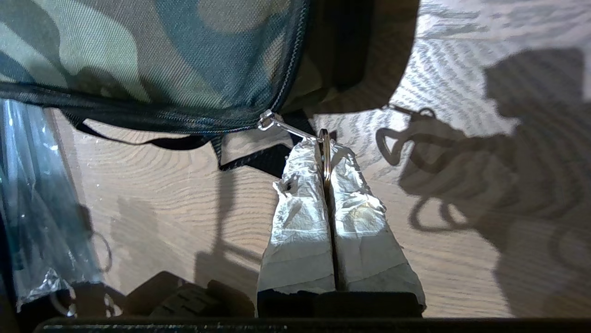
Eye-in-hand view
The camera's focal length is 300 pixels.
(1) Which of these is closer to the viewer: pixel (371,43) or pixel (176,182)?
Solution: Looking at pixel (371,43) and pixel (176,182), the camera sits closer to pixel (371,43).
(2) Which of these is closer to the viewer: pixel (542,179) or pixel (194,63)?
Solution: Looking at pixel (542,179) and pixel (194,63), the camera sits closer to pixel (194,63).
(3) Which of these is closer to the viewer: pixel (308,161) or pixel (43,55)?
Solution: Looking at pixel (308,161) and pixel (43,55), the camera sits closer to pixel (308,161).
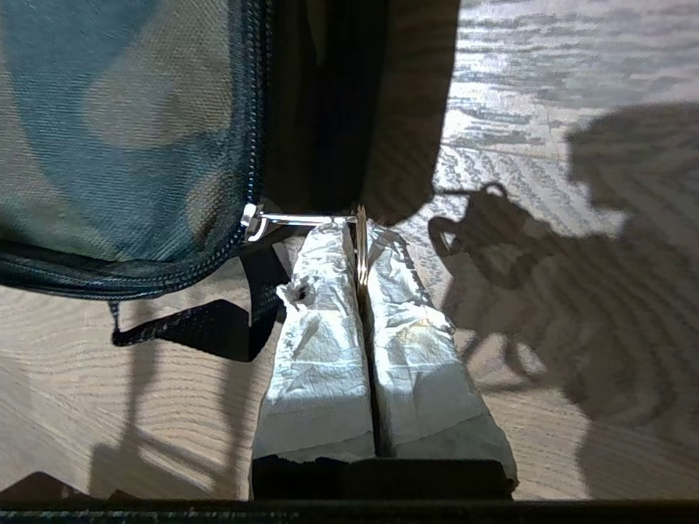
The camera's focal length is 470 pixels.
(4) Which of these is closer to the viewer: pixel (390,132) or pixel (271,105)?
Solution: Looking at pixel (390,132) and pixel (271,105), the camera sits closer to pixel (271,105).
(5) Which of these is closer to the viewer: pixel (637,128) or pixel (102,105)?
Solution: Looking at pixel (637,128) and pixel (102,105), the camera sits closer to pixel (102,105).
